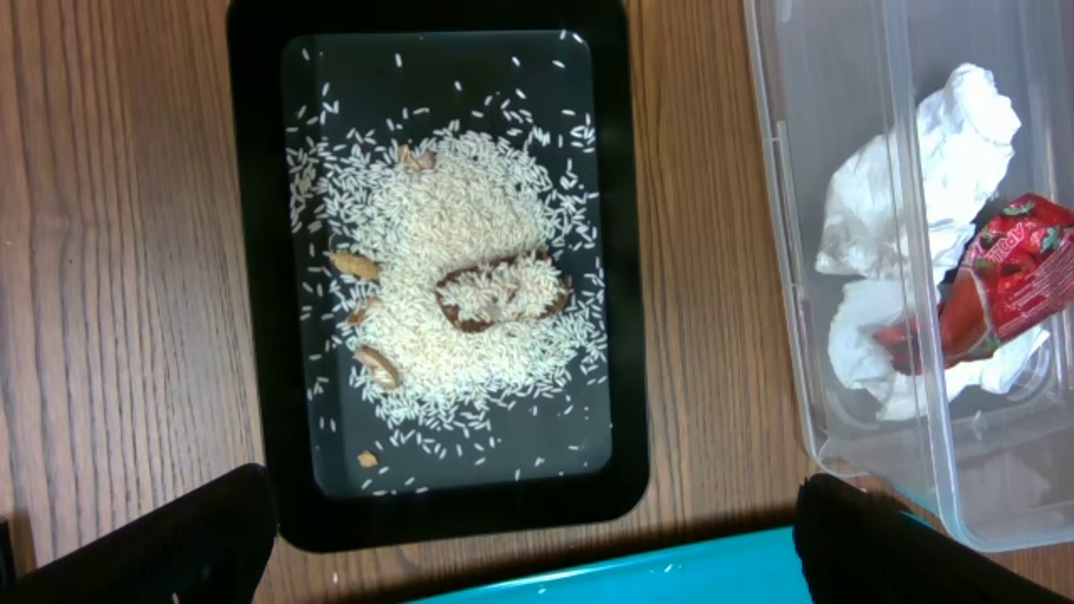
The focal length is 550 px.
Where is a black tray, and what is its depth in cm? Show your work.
Position in the image: (448, 34)
Edges: (249, 277), (636, 252)
Size in the image = √((636 − 249)² + (277 − 252)²) = 388 px
Real size ≈ 20.9 cm
Depth = focal length × real size ÷ size in the image = 550 × 20.9 ÷ 388 = 29.6 cm
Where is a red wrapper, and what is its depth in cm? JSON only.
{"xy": [1012, 291], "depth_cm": 30.2}
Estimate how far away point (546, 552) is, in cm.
31.3
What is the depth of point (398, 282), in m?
0.293
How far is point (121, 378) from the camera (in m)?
0.281
